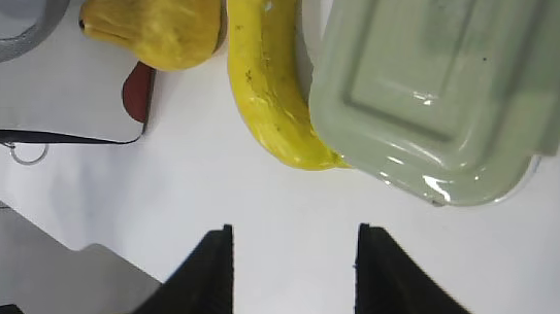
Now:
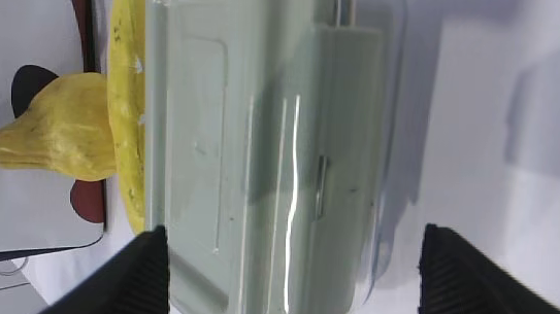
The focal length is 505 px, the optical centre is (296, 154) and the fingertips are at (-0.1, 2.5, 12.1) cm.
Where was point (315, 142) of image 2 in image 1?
out of view
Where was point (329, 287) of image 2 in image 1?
[557, 124]
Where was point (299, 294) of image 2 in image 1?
[544, 124]
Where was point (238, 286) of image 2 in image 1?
[475, 119]
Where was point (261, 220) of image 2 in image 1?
[522, 59]
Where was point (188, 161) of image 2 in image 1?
[415, 16]
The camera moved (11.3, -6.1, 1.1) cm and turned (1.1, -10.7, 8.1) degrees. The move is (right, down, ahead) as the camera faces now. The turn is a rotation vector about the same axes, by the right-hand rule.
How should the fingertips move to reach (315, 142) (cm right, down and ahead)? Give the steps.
Same point in image 1: out of view, so can't triangulate
Estimated depth ≈ 13.6 cm
Right of the camera = (x - centre x) × depth / focal length = (315 - 296) × 13.6 / 505 = 0.5 cm
Down from the camera = (y - centre y) × depth / focal length = (142 - 154) × 13.6 / 505 = -0.3 cm
Offset = (right, down, depth) - fingertips = (0.5, -0.3, 13.6) - (-0.1, 2.5, 12.1) = (0.6, -2.8, 1.5) cm
Between the fingers? no
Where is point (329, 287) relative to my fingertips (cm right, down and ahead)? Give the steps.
Same point in image 1: (557, 124)
Lens distortion: small
With the camera's turn undone = (557, 124) rotated by (-1.1, 10.7, -8.1) degrees = (683, 82)
Parallax in x = 683 - 329 = 354 px
Pixels from centre = 683 - 296 = 387 px
Depth = (focal length × move right - pixels from centre × move ahead) / parallax = (505 × 11.3 - 387 × 1.1) / 354 = (5706.5 - 425.7) / 354 = 5280.8 / 354 = 14.9 cm
Right of the camera = (x - centre x) × depth / focal length = (329 - 296) × 14.9 / 505 = 1.0 cm
Down from the camera = (y - centre y) × depth / focal length = (287 - 154) × 14.9 / 505 = 3.9 cm
Offset = (right, down, depth) - fingertips = (1.0, 3.9, 14.9) - (-0.1, 2.5, 12.1) = (1.1, 1.4, 2.8) cm
Between the fingers? no
